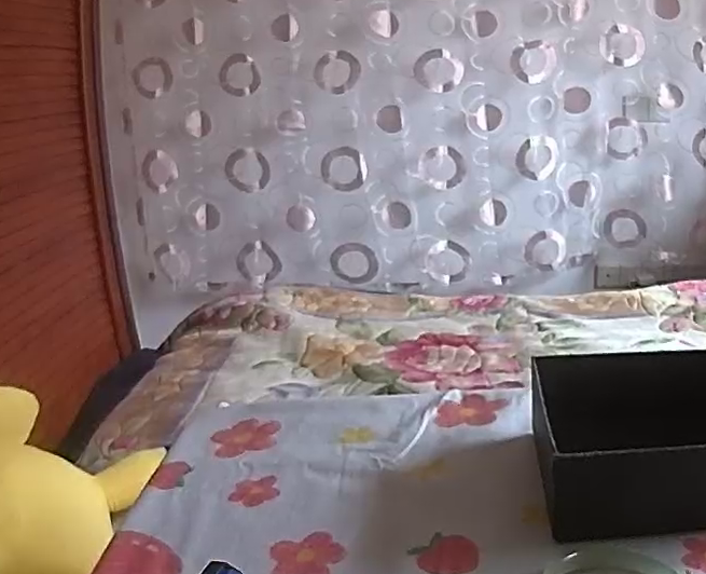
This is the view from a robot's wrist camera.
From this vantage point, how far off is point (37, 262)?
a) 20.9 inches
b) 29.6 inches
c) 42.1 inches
c) 42.1 inches
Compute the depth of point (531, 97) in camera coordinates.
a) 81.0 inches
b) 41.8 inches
a) 81.0 inches
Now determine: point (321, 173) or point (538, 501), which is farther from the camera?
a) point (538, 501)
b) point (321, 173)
b) point (321, 173)
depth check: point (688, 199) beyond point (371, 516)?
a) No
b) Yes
b) Yes
